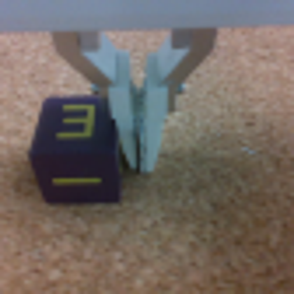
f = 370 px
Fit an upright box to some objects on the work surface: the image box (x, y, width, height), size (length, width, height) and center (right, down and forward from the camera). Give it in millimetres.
dark purple cube: [28, 94, 91, 109]; [39, 37, 31]; [-32, 1, 172] mm

